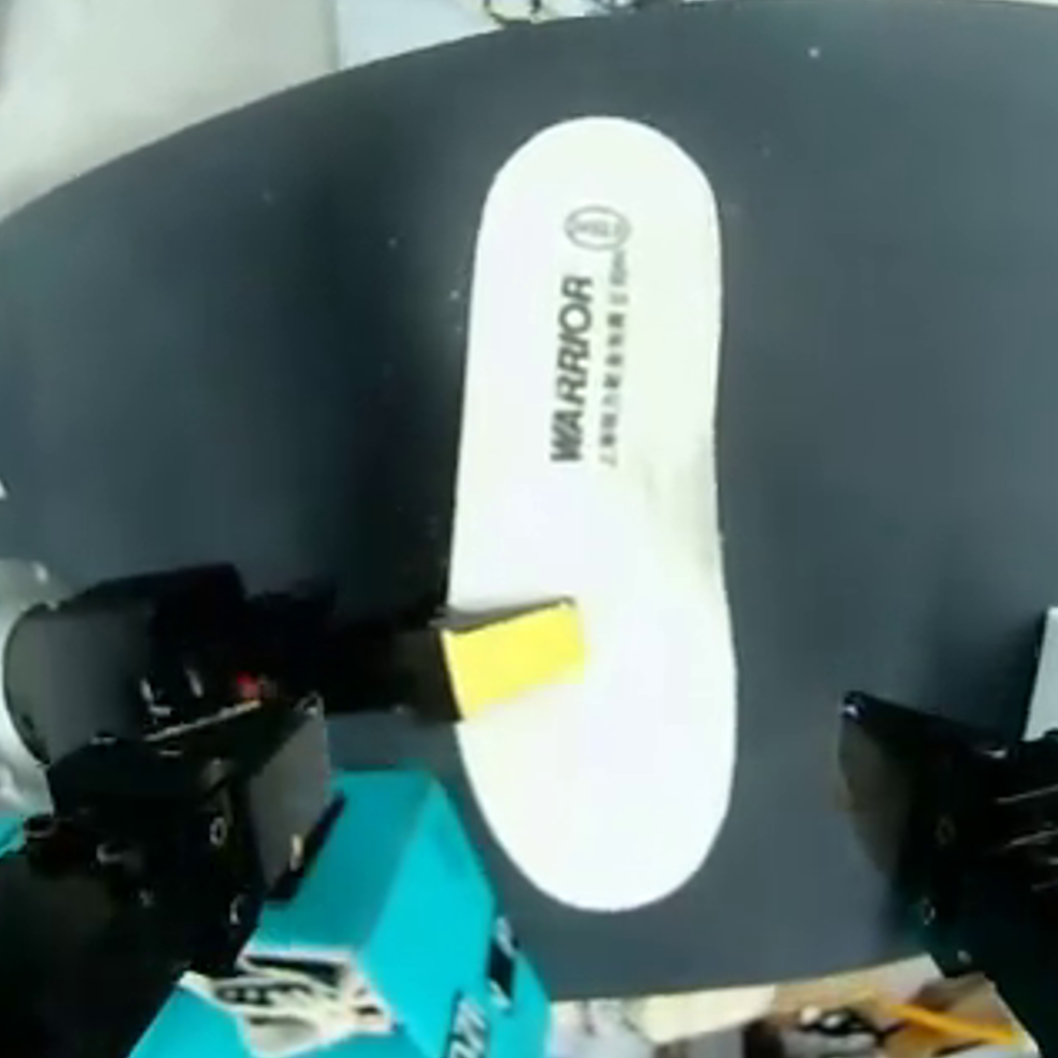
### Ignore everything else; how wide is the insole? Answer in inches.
approximately 2.8 inches

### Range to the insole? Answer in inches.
approximately 7.5 inches

